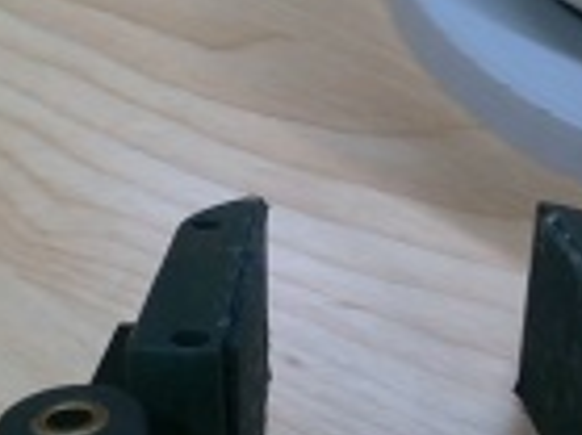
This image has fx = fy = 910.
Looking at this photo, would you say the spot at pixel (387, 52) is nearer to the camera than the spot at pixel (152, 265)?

No

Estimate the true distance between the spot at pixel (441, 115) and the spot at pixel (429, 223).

About 3.0 cm, straight-line.

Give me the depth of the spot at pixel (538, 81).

Estimated at 19.0 cm.

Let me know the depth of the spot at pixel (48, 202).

Roughly 19.2 cm.

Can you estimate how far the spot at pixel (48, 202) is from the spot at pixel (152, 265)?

They're about 2.8 cm apart.

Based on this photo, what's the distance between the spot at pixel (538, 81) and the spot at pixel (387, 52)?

4.0 cm or so.

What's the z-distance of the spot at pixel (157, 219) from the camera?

Around 18.9 cm.

